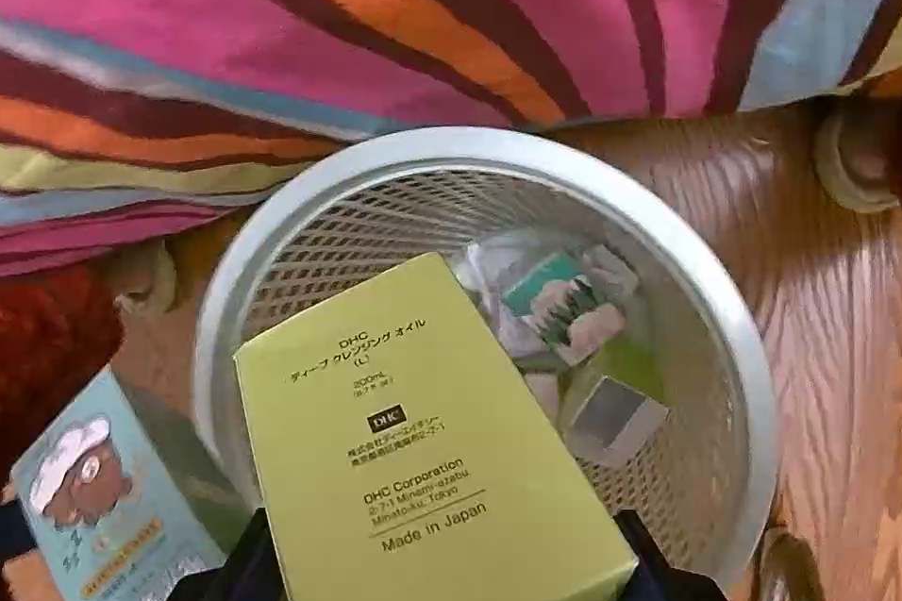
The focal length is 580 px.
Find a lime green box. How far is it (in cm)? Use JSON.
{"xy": [444, 542], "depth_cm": 8.8}
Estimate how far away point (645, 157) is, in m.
0.37
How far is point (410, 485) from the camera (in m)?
0.10
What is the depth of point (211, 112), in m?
0.14
